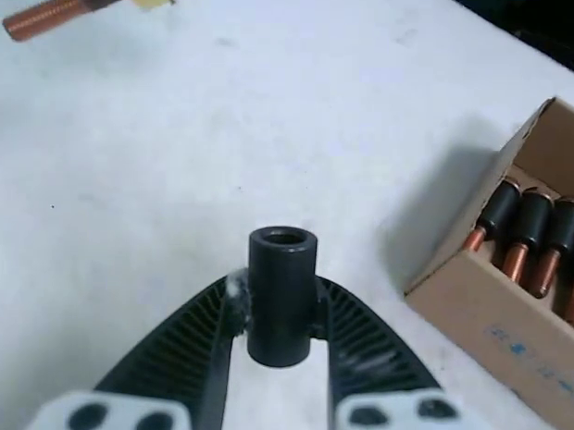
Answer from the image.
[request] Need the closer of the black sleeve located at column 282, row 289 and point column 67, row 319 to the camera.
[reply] black sleeve located at column 282, row 289
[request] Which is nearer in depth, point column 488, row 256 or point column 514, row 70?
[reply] point column 488, row 256
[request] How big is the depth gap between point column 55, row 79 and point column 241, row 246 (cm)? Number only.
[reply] 3.3
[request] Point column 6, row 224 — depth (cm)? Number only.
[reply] 18.5
